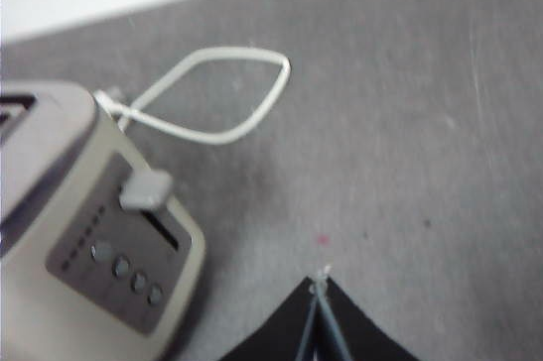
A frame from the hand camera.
Prompt: Lateral offset direction of the button @ column 100, row 250 relative to the TCP: left or right? Use a full sentence.
Response: The button @ column 100, row 250 is positioned to the gripper's left.

Prompt: The button @ column 100, row 250 — how far ahead of the fingertips along the approach axis? Use a full sentence.
Response: Along the gripper's pointing direction, the button @ column 100, row 250 lies ahead of the fingertips by 11.8 cm.

